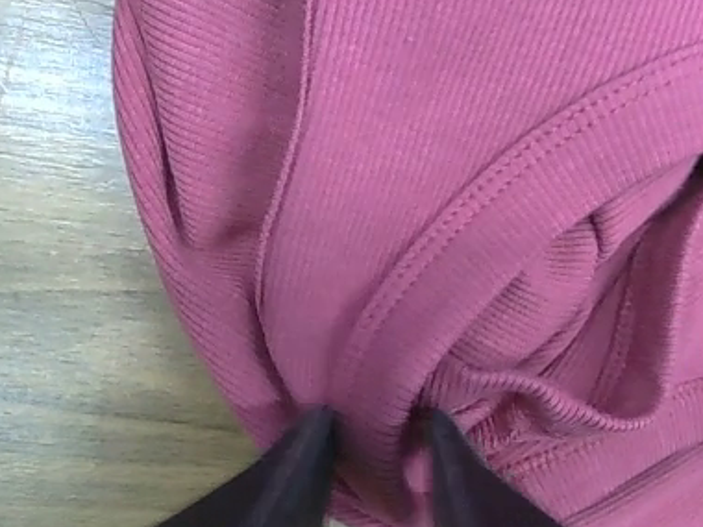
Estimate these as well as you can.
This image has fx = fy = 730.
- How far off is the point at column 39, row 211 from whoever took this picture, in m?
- That's 0.161 m.
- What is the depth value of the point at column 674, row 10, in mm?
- Estimated at 134 mm.
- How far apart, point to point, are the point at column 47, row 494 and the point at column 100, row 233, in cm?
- My estimate is 6.1 cm.
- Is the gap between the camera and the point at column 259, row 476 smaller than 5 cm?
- No.
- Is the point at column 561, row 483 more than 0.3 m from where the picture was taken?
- No.
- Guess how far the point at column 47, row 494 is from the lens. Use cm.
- It's 16.5 cm away.
